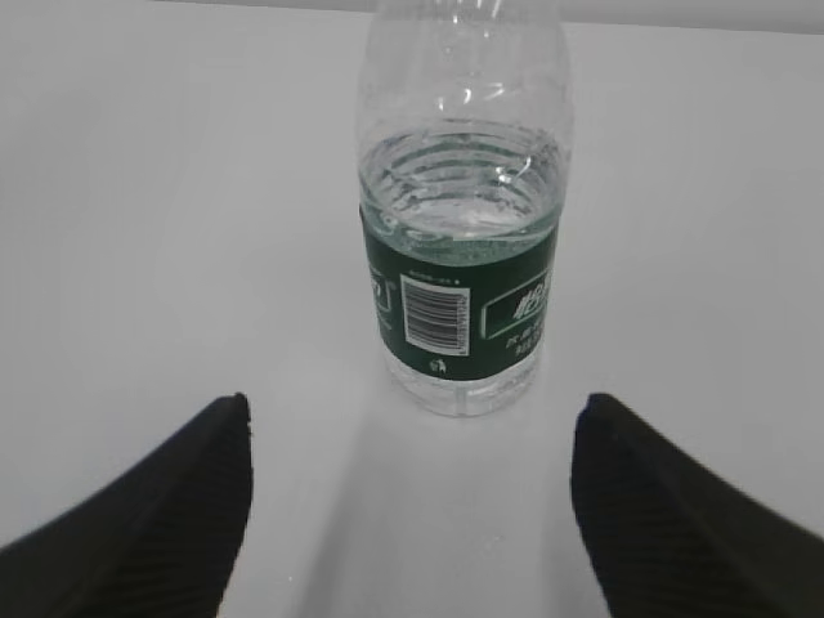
**In which lateral direction, left or right, does the bottle near (464, 232) sit relative to the gripper?**
Right.

